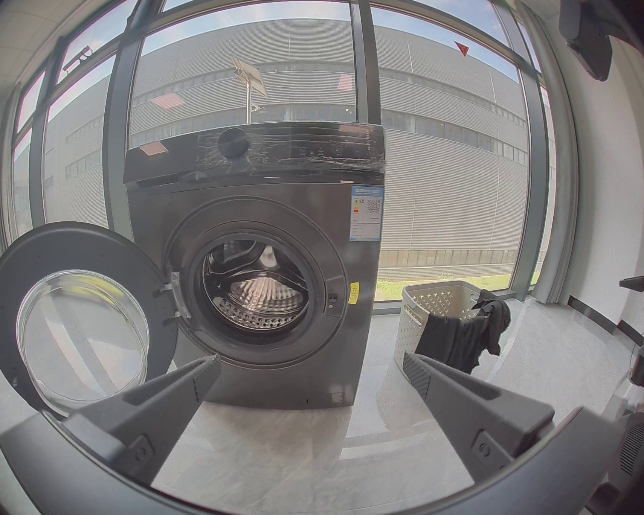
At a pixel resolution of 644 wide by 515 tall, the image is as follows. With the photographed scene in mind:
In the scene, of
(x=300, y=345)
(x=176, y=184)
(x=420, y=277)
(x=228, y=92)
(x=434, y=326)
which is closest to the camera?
(x=176, y=184)

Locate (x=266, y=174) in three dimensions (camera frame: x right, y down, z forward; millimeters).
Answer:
(-103, -157, 341)

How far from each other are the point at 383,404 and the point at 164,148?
3.273 feet

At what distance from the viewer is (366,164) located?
0.348m

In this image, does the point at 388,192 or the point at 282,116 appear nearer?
the point at 282,116

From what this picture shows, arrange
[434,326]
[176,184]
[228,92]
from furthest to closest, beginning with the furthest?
[228,92] → [434,326] → [176,184]

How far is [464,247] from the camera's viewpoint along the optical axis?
1178mm

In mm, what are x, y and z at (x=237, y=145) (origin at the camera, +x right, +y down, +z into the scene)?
(-155, -211, 315)

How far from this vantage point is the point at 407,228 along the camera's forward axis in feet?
3.596

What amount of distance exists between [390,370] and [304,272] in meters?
0.661

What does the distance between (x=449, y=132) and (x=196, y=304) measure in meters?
1.462

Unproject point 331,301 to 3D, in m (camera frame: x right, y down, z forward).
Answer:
(0.023, 0.101, 0.447)

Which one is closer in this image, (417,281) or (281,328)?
(281,328)

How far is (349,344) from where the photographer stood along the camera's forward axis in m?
0.485

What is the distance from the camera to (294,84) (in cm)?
81.0

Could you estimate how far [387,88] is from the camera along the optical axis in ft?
2.651

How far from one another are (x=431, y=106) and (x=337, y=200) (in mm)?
1079

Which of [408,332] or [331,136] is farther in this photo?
[408,332]

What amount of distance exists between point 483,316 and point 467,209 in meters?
0.822

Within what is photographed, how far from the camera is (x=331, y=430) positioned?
51.0cm

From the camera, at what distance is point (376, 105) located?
2.461 feet

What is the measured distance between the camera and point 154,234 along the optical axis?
0.356 meters

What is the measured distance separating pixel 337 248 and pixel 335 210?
3.10 inches
